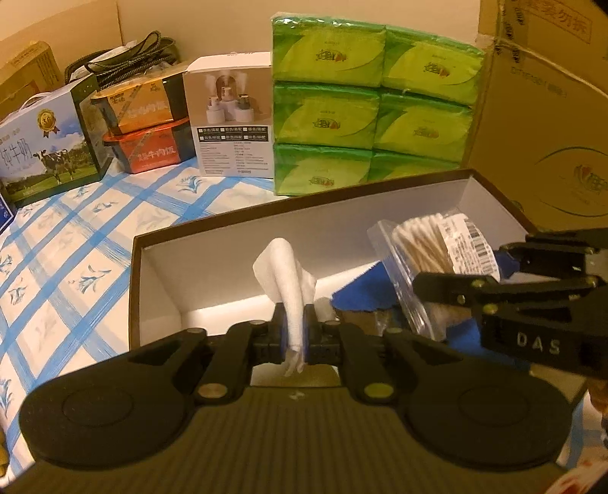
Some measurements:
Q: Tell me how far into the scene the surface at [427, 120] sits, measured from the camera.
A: 29.9 cm
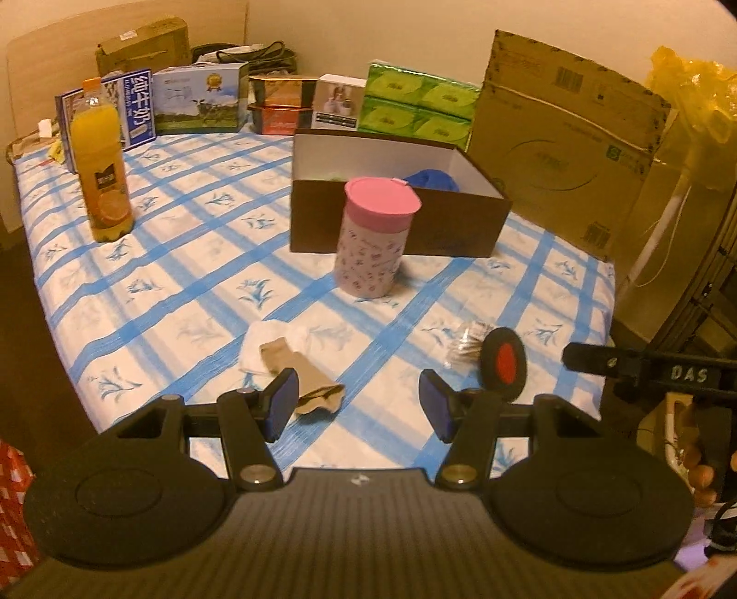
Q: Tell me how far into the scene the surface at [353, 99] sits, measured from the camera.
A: 72.8 cm
